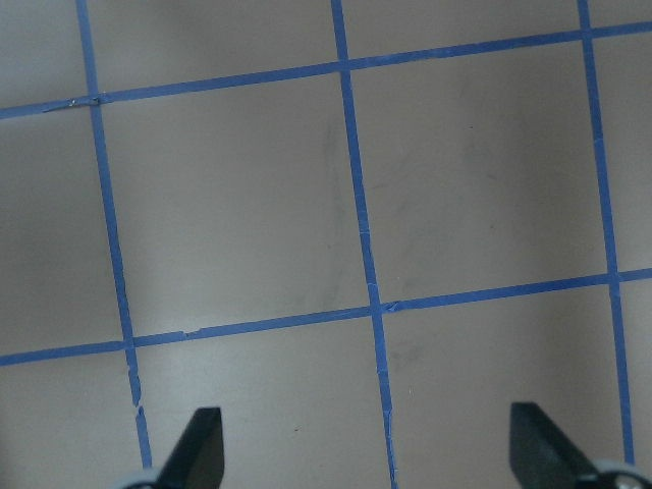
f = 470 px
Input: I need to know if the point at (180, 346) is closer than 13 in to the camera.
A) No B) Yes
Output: A
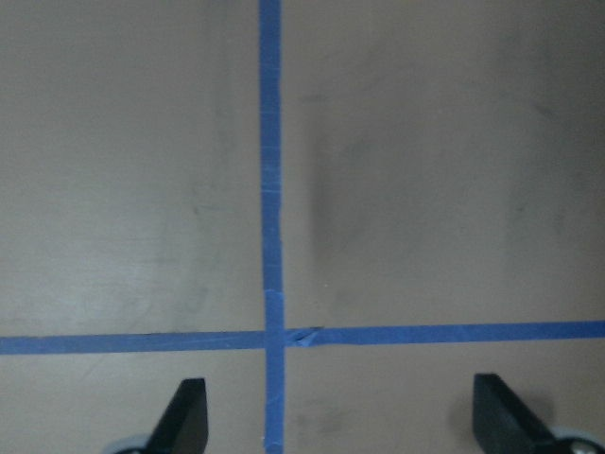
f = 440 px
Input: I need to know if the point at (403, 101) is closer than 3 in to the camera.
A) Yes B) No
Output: B
